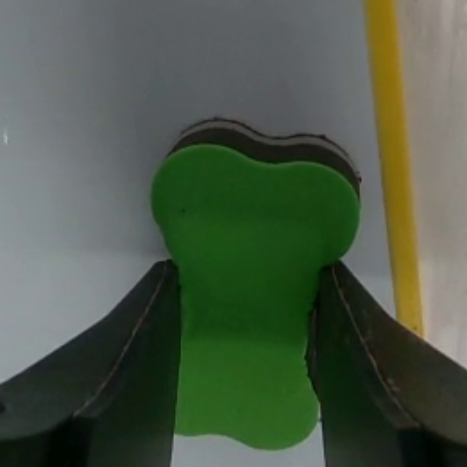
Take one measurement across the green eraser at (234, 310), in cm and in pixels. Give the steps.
Actual size: about 6.8 cm
Endpoints: (211, 435), (268, 137)
Size in the image = sqrt((268 - 211)^2 + (435 - 137)^2) = 303 px
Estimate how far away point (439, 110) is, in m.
0.143
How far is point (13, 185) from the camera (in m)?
0.160
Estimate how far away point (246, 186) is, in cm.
13.2
